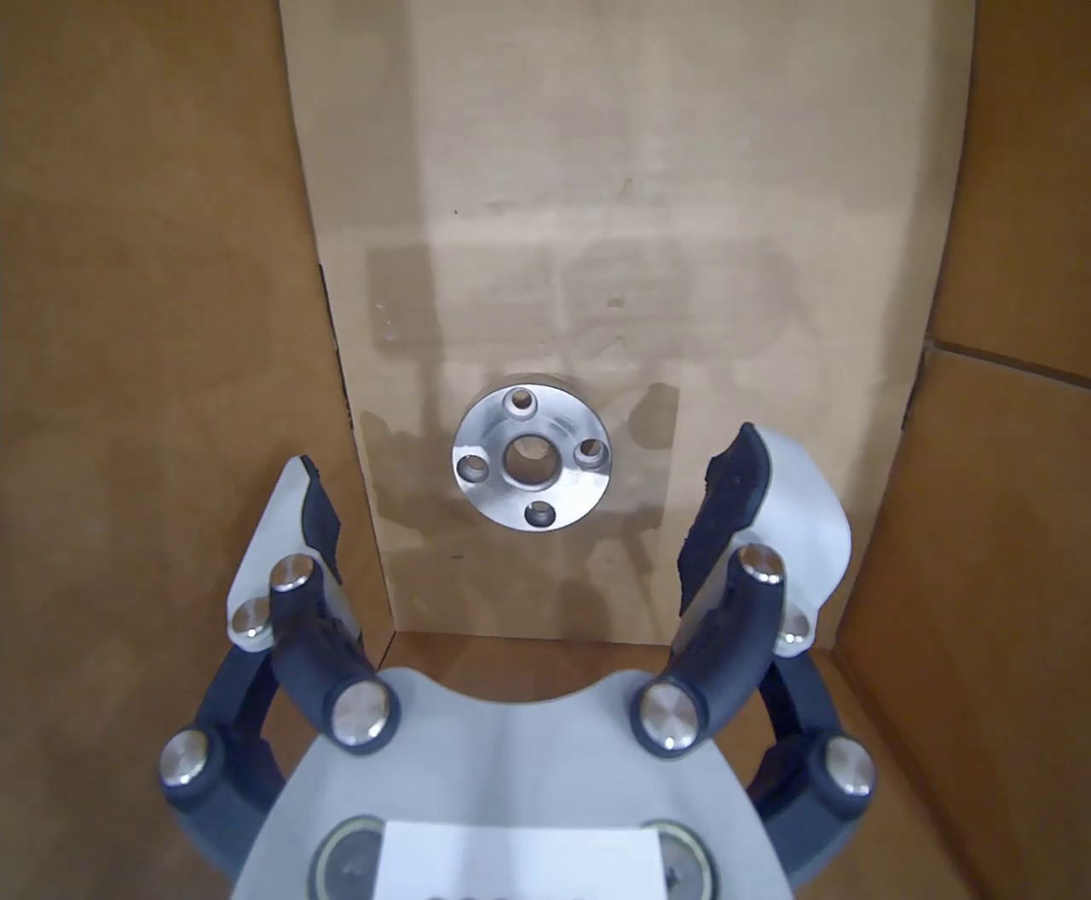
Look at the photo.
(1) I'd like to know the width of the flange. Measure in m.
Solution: 0.057 m
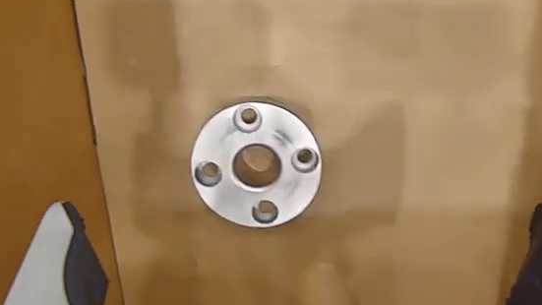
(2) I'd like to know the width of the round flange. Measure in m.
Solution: 0.056 m
